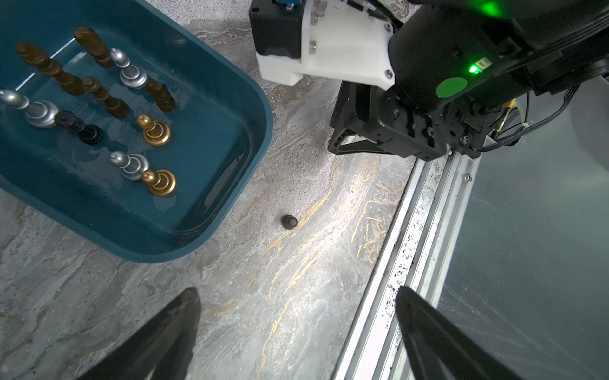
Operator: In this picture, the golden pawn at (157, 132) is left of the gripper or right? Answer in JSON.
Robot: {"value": "left"}
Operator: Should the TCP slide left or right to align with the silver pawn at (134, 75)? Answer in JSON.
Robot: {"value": "left"}
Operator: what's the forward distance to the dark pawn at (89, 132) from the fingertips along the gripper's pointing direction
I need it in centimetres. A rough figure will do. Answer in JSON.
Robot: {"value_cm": 13}
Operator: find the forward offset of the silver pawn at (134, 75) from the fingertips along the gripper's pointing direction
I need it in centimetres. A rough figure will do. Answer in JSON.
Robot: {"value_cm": 18}
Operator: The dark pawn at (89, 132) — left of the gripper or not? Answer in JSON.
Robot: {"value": true}
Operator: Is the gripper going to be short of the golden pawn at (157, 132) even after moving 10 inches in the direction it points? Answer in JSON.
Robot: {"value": false}
